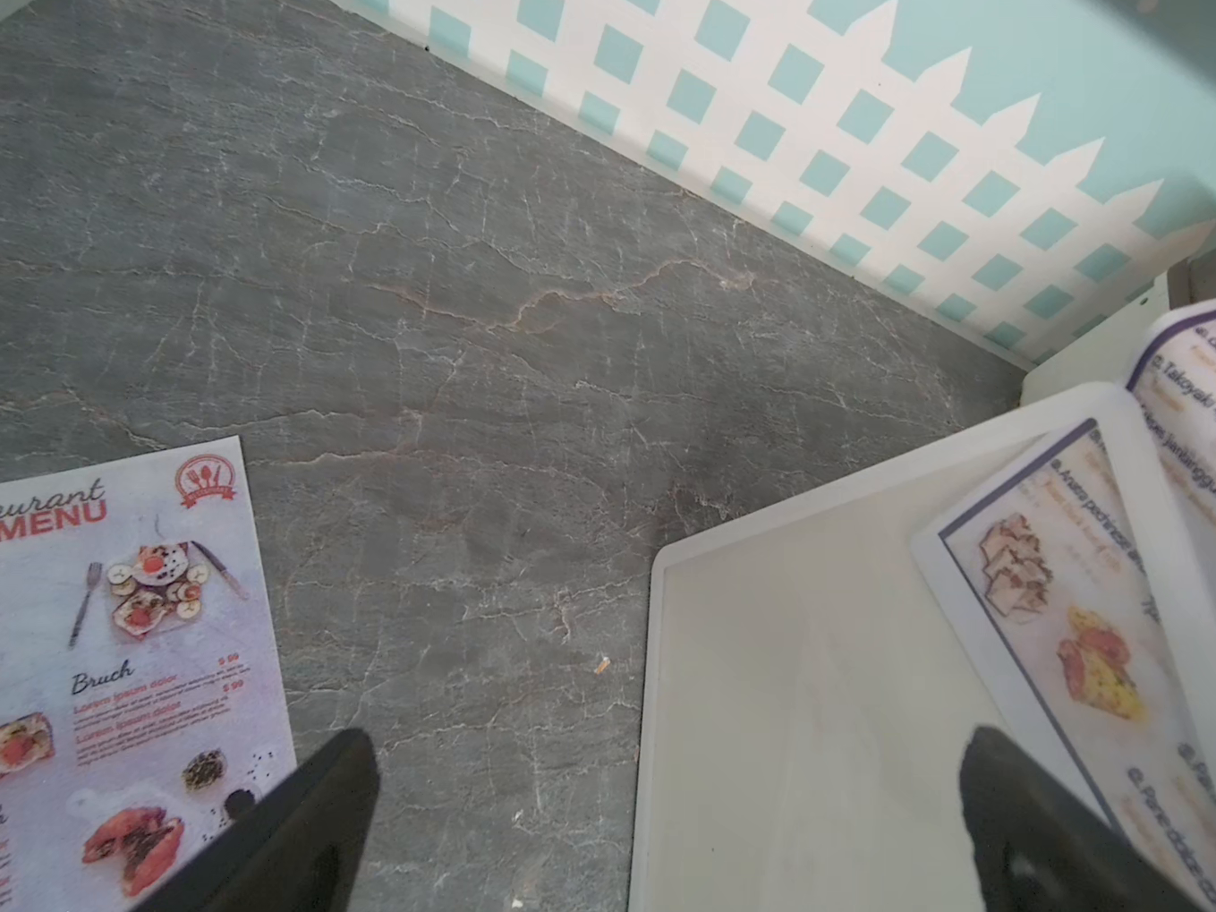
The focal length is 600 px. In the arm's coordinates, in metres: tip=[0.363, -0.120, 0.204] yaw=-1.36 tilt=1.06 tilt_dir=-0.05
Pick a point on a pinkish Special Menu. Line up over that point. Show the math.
Pinkish Special Menu: at (43, 724)
Where the gripper would land: (468, 787)
Offset right in the image ≈ -0.145 m
Offset up in the image ≈ 0.018 m
Image right, in the arm's axes = (cos(yaw), sin(yaw)) = (cos(-1.36), sin(-1.36)) = (0.209, -0.978)
Image up, in the arm's axes = (-sin(yaw), cos(yaw)) = (0.978, 0.209)
Move = offset right × image right + offset up × image up = -0.145 × (0.209, -0.978) + 0.018 × (0.978, 0.209) = (-0.013, 0.146) m
Target = tip + move = (0.363, -0.120) + (-0.013, 0.146) = (0.350, 0.026) m
Length of the move = √((-0.013)² + 0.146²) = 0.147 m
Lined up before the move (within 0.02 m)? 0.147 ≥ 0.02, so no
